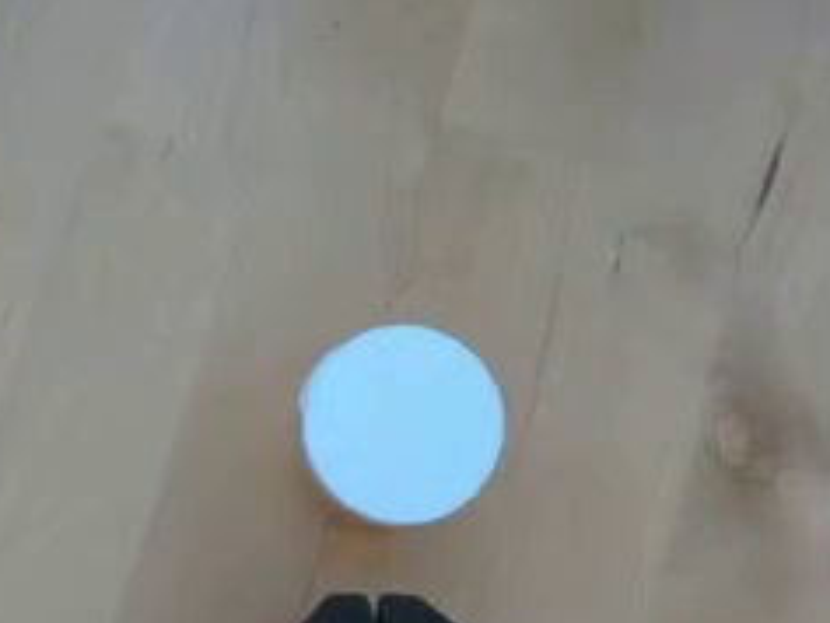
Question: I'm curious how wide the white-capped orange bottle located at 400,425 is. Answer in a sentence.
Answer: From the image, the width of the white-capped orange bottle located at 400,425 is estimated at 4.6cm.

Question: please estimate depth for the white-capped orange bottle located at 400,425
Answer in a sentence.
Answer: The distance between the lens and the white-capped orange bottle located at 400,425 is 25.2cm.

